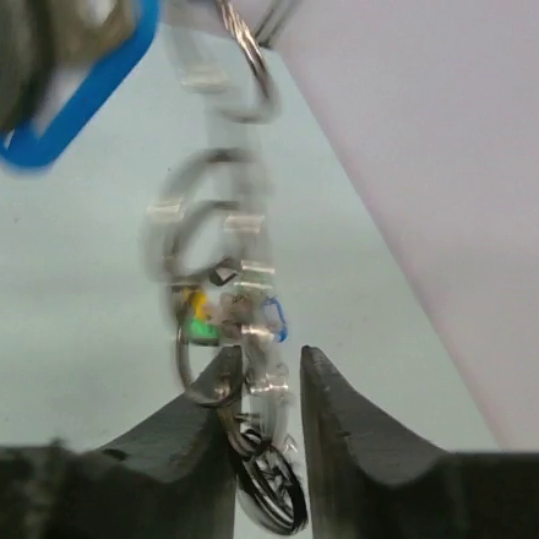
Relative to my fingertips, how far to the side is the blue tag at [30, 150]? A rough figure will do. 4 cm to the left.
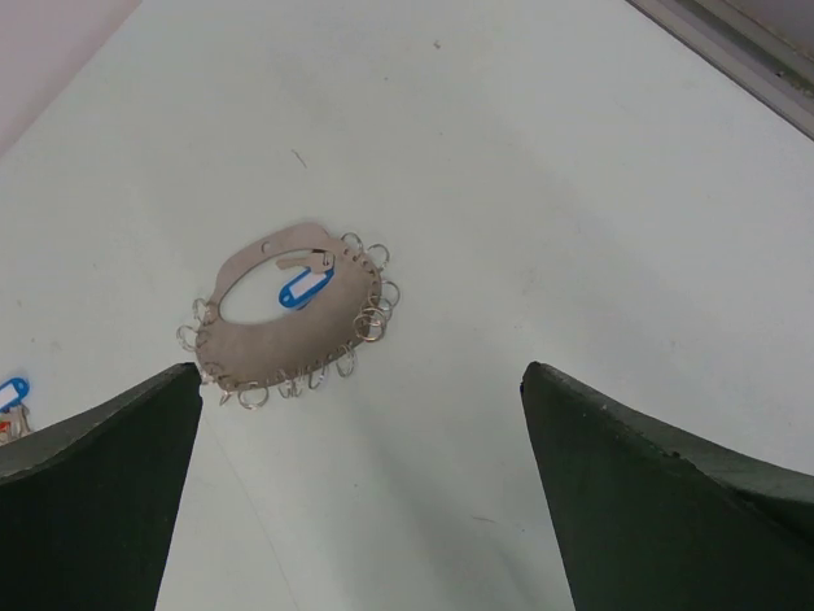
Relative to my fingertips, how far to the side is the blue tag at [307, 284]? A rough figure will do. 4 cm to the left.
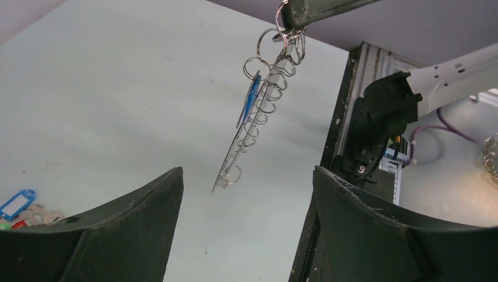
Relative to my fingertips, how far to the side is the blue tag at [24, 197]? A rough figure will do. 34 cm to the left.
